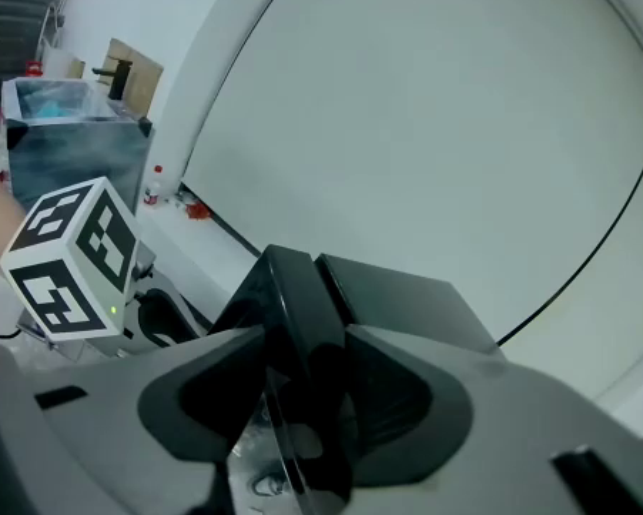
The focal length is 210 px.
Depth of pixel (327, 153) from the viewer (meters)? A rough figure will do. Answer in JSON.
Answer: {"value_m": 0.74}
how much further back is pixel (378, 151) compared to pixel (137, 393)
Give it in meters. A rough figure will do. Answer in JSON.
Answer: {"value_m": 0.65}
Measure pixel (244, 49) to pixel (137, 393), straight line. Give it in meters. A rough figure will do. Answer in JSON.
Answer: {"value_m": 1.07}
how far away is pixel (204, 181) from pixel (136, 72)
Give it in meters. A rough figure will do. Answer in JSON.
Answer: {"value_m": 0.60}
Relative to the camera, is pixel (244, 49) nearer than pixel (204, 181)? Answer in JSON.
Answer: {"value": true}
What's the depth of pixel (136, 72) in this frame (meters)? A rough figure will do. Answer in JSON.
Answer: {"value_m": 0.50}
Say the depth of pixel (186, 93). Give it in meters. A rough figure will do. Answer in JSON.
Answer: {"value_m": 0.60}
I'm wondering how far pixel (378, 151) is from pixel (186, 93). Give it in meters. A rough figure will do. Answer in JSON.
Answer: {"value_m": 0.78}
